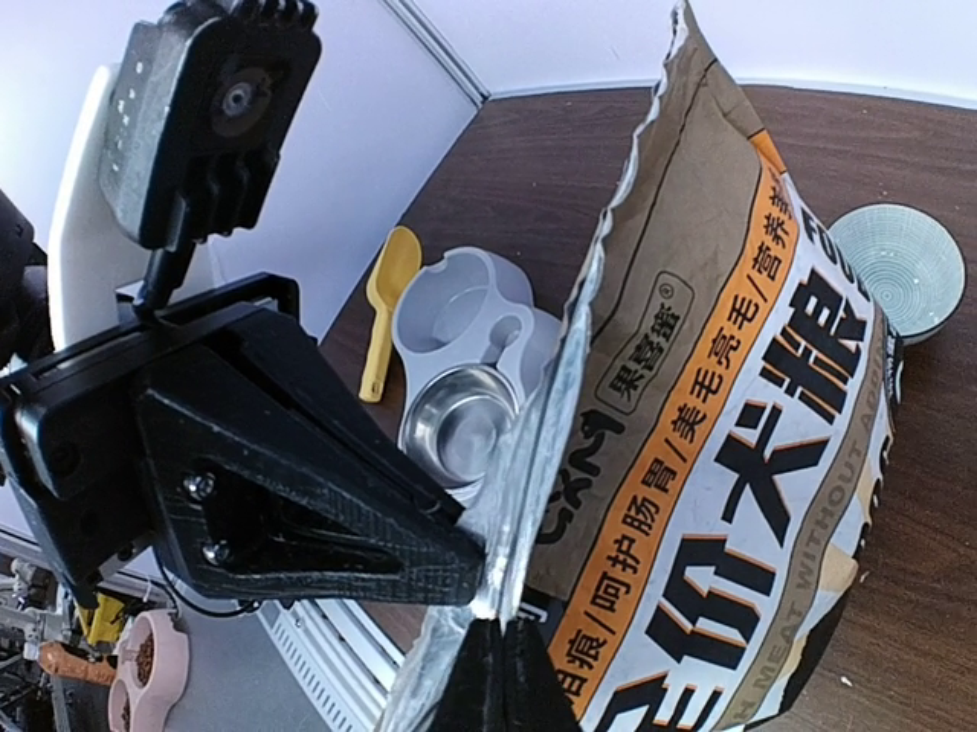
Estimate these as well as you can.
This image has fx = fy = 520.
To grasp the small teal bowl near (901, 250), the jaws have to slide right.
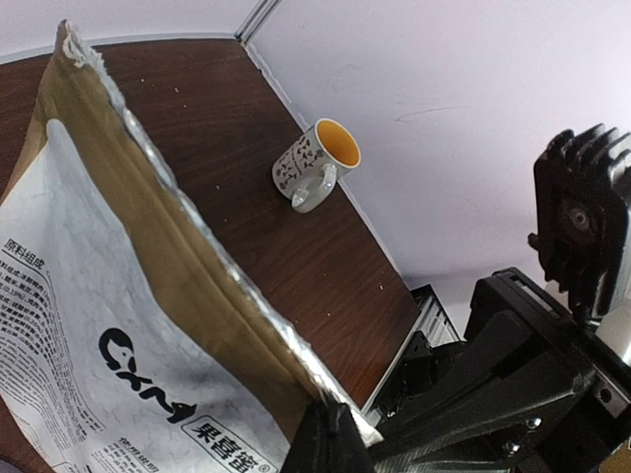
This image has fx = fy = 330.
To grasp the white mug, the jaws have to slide left.
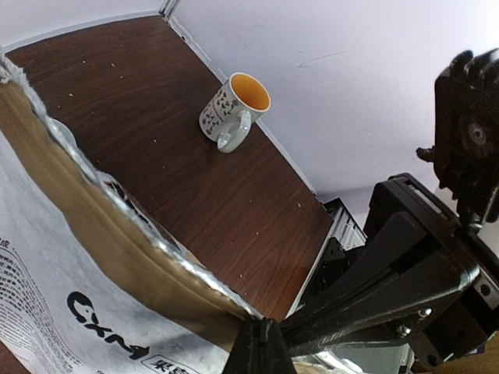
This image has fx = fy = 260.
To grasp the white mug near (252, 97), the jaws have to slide left.
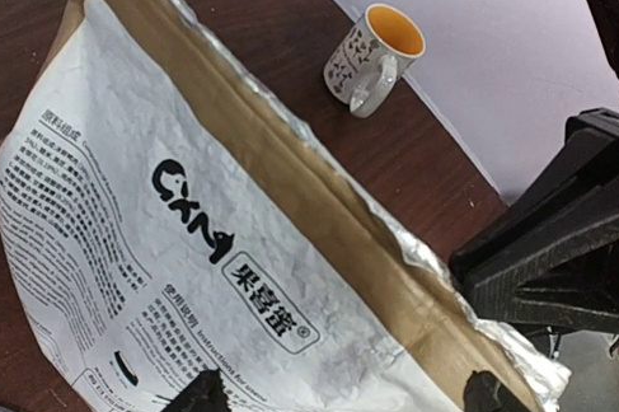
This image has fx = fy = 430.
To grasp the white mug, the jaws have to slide right.
